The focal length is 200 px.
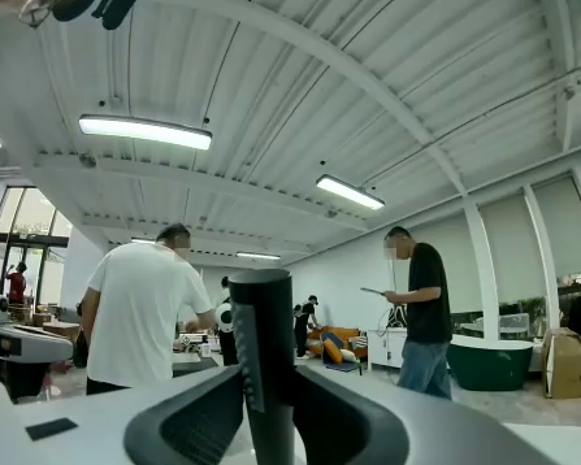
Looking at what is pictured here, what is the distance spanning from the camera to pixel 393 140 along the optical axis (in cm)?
197.0

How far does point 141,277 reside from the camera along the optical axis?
66.8 centimetres

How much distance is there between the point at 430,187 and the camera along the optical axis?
2726mm

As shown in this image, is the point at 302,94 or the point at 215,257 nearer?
the point at 302,94

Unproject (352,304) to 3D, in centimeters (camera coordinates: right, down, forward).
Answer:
(136.7, 151.2, 392.3)

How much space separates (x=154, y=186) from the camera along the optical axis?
93.77 inches

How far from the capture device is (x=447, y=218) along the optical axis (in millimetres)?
2831

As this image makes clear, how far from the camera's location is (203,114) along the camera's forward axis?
1.579 meters

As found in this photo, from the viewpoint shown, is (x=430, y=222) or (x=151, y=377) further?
(x=430, y=222)

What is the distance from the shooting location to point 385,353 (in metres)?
2.551

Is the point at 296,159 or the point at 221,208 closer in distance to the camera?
the point at 296,159

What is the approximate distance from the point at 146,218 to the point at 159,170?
67.28 inches

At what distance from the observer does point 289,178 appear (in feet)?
8.473

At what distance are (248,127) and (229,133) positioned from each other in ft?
0.663

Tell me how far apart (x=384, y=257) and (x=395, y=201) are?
1.101 meters

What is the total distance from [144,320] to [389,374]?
332.8 cm

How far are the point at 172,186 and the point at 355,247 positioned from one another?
3.682 metres

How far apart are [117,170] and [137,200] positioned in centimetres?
102.9

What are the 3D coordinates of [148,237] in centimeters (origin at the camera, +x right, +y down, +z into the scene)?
(-301.3, 0.0, 359.1)

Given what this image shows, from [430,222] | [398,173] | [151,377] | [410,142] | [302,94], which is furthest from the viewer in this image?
[430,222]

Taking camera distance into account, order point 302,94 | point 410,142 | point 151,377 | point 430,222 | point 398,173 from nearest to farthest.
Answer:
point 151,377 < point 302,94 < point 410,142 < point 398,173 < point 430,222

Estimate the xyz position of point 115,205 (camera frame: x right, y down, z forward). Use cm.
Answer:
(-290.7, -57.2, 259.3)

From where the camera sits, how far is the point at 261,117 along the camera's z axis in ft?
5.583
